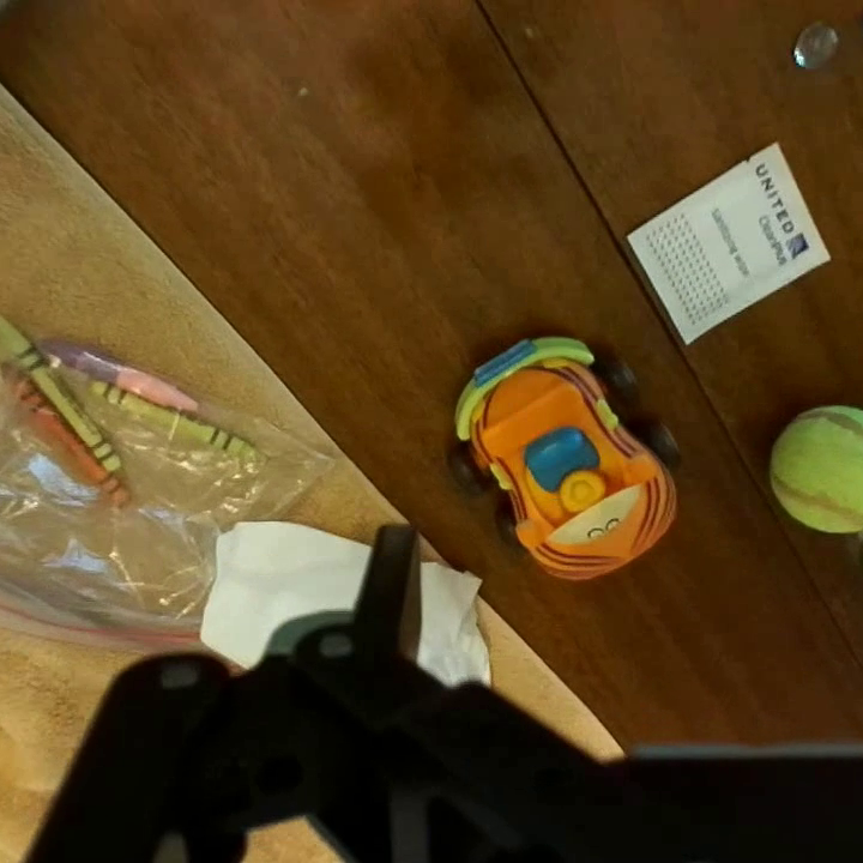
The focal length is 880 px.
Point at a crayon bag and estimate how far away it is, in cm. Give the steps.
Position in the image: (83, 541)
Edges: (64, 636), (164, 381)
Apparent size = √((164 − 64)² + (636 − 381)²) = 274 px
True size ≈ 13.2 cm
Distance = focal length × true size ÷ apparent size = 880 × 13.2 ÷ 274 = 42.4 cm
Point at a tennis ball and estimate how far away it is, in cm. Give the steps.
Position in the image: (837, 468)
Edges: (838, 405), (838, 533)
Apparent size = 533 − 405 = 128 px
True size ≈ 6.2 cm
Distance = focal length × true size ÷ apparent size = 880 × 6.2 ÷ 128 = 42.6 cm
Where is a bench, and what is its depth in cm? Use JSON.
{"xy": [261, 157], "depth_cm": 38.9}
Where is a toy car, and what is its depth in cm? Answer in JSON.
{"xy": [573, 472], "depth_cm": 40.7}
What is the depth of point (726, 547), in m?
0.485
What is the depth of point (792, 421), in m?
0.458
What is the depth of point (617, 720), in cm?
52.5
